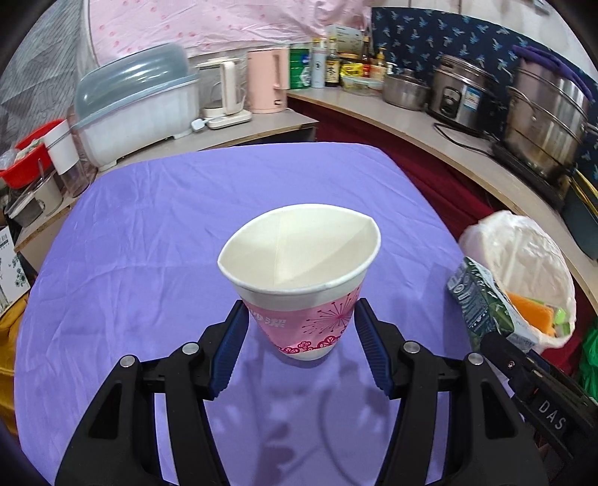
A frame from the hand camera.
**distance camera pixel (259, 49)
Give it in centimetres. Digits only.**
54.5

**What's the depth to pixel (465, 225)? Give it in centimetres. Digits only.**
47.2

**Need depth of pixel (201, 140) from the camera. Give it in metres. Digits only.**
0.542

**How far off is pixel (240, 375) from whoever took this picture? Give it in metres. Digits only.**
0.159

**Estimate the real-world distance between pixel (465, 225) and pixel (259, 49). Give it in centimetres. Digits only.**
80.8

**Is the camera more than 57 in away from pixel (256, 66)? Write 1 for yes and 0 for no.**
0

